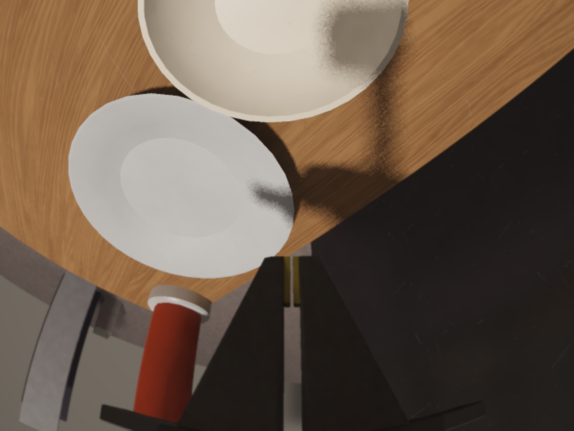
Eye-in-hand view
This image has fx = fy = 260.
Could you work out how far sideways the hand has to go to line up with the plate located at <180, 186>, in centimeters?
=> 8.2cm to the left, roughly.
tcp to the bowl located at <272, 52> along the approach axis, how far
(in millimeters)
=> 87mm or so.
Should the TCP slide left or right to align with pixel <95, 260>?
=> My answer: left.
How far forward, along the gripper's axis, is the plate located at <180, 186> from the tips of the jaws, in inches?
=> Roughly 3.4in ahead of the tips.
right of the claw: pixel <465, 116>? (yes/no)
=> yes
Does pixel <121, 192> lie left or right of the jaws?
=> Confirmed: left.
